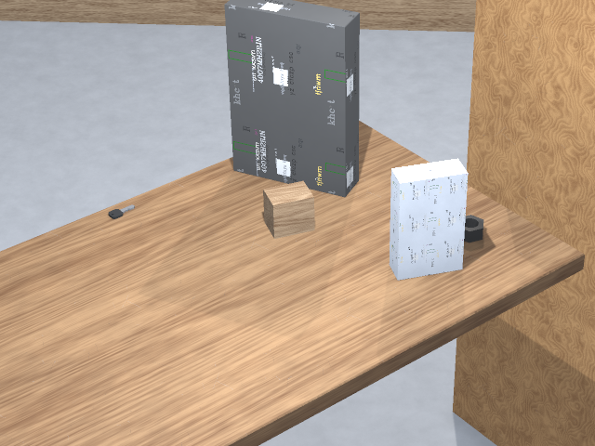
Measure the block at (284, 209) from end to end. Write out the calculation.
Physical size ≈ 7.8 cm
Endpoints: (264, 214), (314, 204)
Apparent size = √((314 − 264)² + (214 − 204)²) = 51 px
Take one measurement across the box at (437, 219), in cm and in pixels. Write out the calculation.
Physical size ≈ 10.2 cm
Endpoints: (391, 218), (464, 220)
Apparent size = √((464 − 391)² + (220 − 218)²) = 73 px
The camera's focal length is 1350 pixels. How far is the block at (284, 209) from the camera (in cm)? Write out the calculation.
Depth = focal length × physical size ÷ apparent size = 1350 × 7.8 ÷ 51 = 206.5 cm
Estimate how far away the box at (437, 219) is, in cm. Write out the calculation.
Depth = focal length × physical size ÷ apparent size = 1350 × 10.2 ÷ 73 = 188.6 cm
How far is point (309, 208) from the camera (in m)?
1.978
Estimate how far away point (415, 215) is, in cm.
183.9
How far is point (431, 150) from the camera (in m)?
3.859
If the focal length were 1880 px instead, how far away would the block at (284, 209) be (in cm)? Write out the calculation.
Depth = focal length × physical size ÷ apparent size = 1880 × 7.8 ÷ 51 = 287.5 cm
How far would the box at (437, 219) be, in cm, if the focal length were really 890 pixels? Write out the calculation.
Depth = focal length × physical size ÷ apparent size = 890 × 10.2 ÷ 73 = 124.4 cm
